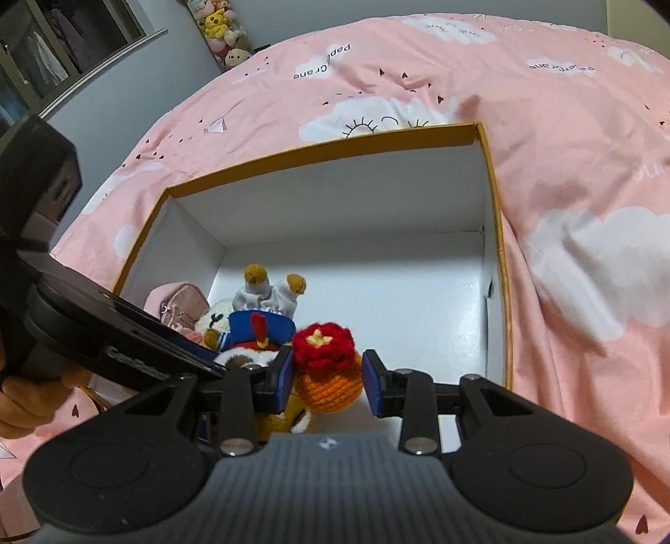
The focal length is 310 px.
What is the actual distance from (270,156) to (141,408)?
206mm

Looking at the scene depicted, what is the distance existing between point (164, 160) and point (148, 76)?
1.315m

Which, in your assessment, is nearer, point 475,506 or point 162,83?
point 475,506

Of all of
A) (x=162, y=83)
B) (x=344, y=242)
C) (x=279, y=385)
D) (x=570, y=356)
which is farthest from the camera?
(x=162, y=83)

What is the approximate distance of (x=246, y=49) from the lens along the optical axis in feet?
5.428

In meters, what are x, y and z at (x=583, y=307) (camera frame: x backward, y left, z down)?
(-0.160, -0.170, 0.017)

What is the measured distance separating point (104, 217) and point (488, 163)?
1.558 feet

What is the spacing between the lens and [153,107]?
135.9 centimetres

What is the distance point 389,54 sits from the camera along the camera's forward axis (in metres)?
0.510

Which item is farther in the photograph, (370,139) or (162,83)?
(162,83)

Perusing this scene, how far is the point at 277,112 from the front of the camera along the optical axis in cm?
50.8

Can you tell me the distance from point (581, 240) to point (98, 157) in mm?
1727

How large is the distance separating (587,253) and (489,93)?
194 mm

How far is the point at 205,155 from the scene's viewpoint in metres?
0.515

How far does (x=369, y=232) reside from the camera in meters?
0.288

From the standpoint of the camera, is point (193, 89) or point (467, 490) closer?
point (467, 490)

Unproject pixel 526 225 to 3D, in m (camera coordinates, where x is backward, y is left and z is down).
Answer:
(-0.215, -0.158, -0.046)

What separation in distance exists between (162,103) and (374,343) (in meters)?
1.877

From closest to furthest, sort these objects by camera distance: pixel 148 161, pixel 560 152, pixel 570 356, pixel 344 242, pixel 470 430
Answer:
1. pixel 470 430
2. pixel 570 356
3. pixel 560 152
4. pixel 344 242
5. pixel 148 161

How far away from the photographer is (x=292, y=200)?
0.269 m

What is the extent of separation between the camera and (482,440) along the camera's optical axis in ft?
0.179

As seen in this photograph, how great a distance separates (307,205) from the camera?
0.889ft

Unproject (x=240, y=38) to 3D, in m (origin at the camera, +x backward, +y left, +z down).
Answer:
(-1.564, 0.600, -1.631)
